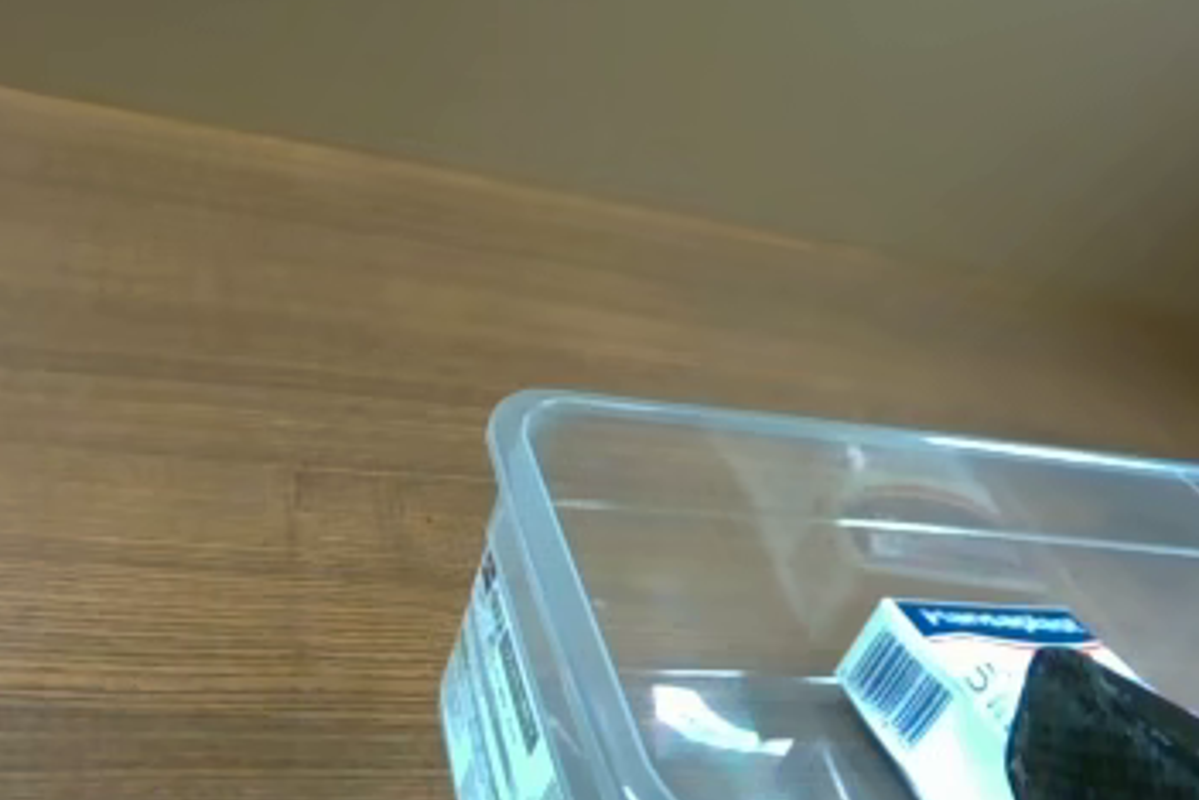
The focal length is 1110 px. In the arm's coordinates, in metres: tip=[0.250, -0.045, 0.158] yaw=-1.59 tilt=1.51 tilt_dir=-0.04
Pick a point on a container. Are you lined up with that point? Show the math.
Container: pixel (517, 617)
Where the gripper would land if lowered vertically: below the picture
Offset right in the picture ~ 0.035 m
Offset up in the picture ~ 0.106 m
Picture right, in the arm's axes = (cos(yaw), sin(yaw)) = (cos(-1.59), sin(-1.59)) = (-0.019, -1.000)
Picture up, in the arm's axes = (-sin(yaw), cos(yaw)) = (1.000, -0.019)
Move = offset right * picture right + offset up * picture up = 0.035 * (-0.019, -1.000) + 0.106 * (1.000, -0.019) = (0.105, -0.037) m
Target = tip + move = (0.250, -0.045) + (0.105, -0.037) = (0.355, -0.082) m
Length of the move = sqrt(0.105**2 + (-0.037)**2) = 0.111 m
Lined up (within 0.02 m)? 0.111 >= 0.02, so no
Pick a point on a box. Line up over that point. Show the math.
Box: pixel (944, 685)
Where the gripper would land if lowered vertically: below the picture
Offset right in the picture ~ 0.178 m
Offset up in the picture ~ 0.156 m
Picture right, in the arm's axes = (cos(yaw), sin(yaw)) = (cos(-1.59), sin(-1.59)) = (-0.019, -1.000)
Picture up, in the arm's axes = (-sin(yaw), cos(yaw)) = (1.000, -0.019)
Move = offset right * picture right + offset up * picture up = 0.178 * (-0.019, -1.000) + 0.156 * (1.000, -0.019) = (0.153, -0.181) m
Target = tip + move = (0.250, -0.045) + (0.153, -0.181) = (0.403, -0.226) m
Length of the move = sqrt(0.153**2 + (-0.181)**2) = 0.237 m
Already lined up (within 0.02 m)? 0.237 >= 0.02, so no
